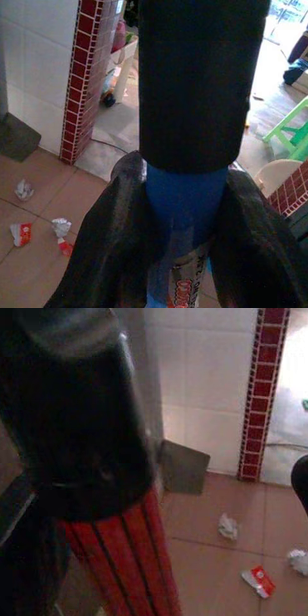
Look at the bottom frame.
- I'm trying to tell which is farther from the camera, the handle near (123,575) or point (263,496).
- point (263,496)
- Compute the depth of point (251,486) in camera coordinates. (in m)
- 1.050 m
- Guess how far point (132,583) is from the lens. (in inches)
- 3.1 in
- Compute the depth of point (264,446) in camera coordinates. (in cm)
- 98.0 cm
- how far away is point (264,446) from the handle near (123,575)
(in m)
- 0.966 m
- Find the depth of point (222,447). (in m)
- 1.040 m
